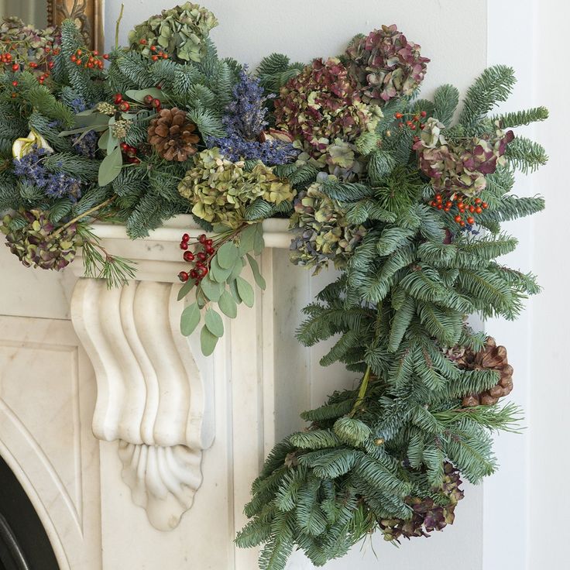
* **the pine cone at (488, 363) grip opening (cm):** 8.9
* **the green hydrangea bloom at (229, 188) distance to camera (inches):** 49.7
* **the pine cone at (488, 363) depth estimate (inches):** 52.0
